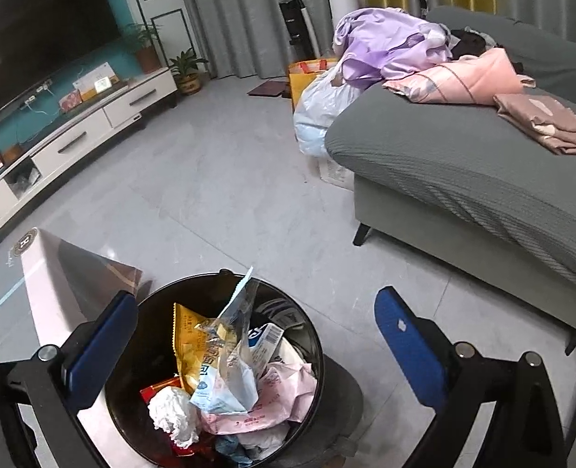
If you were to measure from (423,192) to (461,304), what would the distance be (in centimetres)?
38.1

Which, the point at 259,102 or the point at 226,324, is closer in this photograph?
the point at 226,324

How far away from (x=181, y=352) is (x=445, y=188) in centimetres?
46.5

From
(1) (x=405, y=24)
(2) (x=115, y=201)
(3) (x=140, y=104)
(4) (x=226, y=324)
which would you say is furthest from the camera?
(3) (x=140, y=104)

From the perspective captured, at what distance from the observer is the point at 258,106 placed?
166.6cm

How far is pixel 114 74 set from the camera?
5.272 feet

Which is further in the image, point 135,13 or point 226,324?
point 135,13

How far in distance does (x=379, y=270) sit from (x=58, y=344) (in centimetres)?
74.6

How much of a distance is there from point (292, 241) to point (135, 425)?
713 millimetres

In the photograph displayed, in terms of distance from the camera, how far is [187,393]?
0.244m

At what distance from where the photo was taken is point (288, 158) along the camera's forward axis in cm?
120.3

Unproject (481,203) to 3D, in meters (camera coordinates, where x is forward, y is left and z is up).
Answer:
(0.398, -0.328, 0.043)

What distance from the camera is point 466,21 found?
71.9cm

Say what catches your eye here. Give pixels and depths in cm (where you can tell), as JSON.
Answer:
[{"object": "grey sofa", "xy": [472, 187], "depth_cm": 40.2}, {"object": "orange bag", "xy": [304, 71]}, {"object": "TV", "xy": [7, 66]}, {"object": "white plastic bag", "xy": [318, 108], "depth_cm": 81.5}, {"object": "white cabinet", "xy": [68, 150], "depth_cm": 139.5}]

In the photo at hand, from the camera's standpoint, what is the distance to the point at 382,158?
0.502 meters

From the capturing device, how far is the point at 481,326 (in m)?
0.591

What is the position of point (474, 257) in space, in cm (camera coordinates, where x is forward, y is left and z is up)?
(54.4, -42.1, -6.2)

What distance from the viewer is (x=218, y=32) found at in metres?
1.955
